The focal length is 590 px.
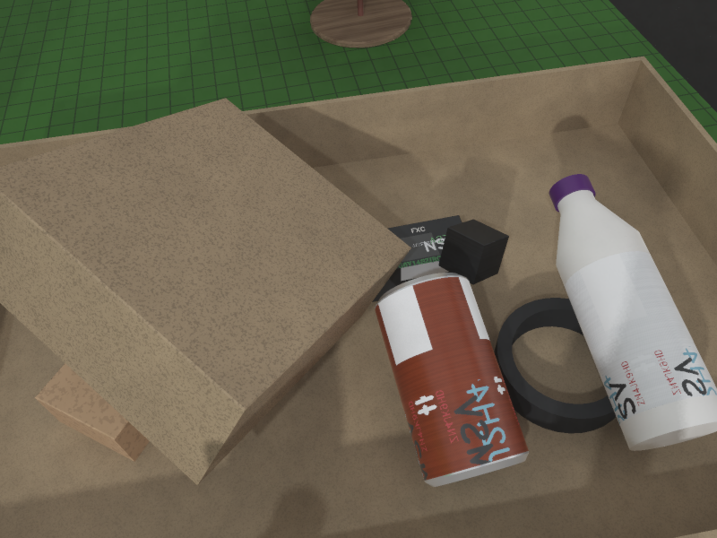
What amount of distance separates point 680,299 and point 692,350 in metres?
0.131

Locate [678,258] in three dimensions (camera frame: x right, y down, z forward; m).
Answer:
(0.267, -0.009, 0.495)

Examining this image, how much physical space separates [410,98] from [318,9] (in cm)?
29.9

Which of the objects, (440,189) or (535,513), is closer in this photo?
(535,513)

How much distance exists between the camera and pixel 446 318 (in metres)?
0.363

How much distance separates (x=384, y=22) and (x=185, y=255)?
0.522m

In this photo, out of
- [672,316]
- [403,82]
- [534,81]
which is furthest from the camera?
[403,82]

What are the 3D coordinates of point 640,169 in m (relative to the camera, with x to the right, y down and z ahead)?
(0.267, -0.095, 0.563)

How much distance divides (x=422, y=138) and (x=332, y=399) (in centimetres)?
27.8

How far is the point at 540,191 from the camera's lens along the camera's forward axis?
0.550 meters

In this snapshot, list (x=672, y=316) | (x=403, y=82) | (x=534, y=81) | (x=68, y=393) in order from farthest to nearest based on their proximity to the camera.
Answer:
(x=403, y=82)
(x=534, y=81)
(x=68, y=393)
(x=672, y=316)

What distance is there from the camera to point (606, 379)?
37.2 cm

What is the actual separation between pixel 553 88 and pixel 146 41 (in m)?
0.499

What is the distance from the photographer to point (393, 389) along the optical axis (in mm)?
433

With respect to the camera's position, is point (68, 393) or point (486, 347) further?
point (68, 393)

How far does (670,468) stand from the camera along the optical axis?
389mm

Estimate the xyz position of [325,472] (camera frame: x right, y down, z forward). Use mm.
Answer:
(-22, 136, 397)

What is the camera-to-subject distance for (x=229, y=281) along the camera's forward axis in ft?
1.060

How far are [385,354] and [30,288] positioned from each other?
9.57 inches

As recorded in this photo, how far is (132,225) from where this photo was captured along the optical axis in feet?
1.044

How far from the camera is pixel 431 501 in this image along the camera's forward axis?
0.383 meters

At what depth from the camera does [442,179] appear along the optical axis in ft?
1.854

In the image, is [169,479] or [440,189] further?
[440,189]
